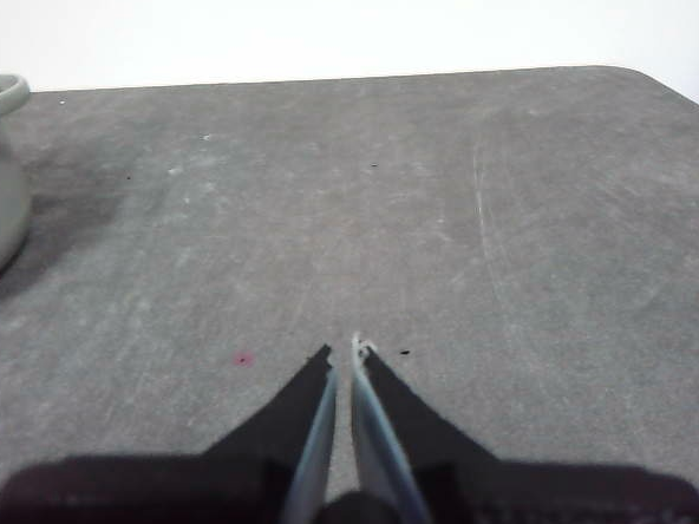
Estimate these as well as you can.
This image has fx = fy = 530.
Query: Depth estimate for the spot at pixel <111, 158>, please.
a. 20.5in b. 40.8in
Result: a
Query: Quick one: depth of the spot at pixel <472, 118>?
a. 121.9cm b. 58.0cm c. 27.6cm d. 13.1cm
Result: b
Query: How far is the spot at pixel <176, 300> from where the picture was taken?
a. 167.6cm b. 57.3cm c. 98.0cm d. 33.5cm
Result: d
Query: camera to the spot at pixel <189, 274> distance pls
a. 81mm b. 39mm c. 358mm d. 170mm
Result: c
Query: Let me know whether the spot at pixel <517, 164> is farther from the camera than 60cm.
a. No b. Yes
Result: a
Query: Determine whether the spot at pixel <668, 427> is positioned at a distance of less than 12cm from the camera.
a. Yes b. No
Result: b
